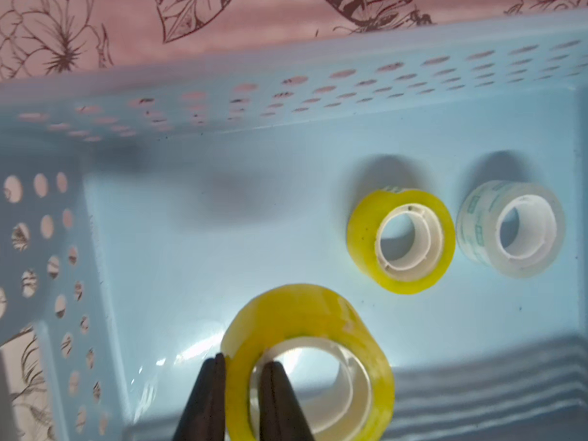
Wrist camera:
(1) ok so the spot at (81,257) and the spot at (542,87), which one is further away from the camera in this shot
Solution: The spot at (542,87)
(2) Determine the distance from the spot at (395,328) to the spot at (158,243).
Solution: About 5.3 inches
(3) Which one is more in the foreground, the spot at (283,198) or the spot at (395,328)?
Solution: The spot at (283,198)
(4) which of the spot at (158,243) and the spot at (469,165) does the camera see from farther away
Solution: The spot at (469,165)
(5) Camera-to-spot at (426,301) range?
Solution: About 7.7 inches
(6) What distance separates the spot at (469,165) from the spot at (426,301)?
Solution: About 2.8 inches
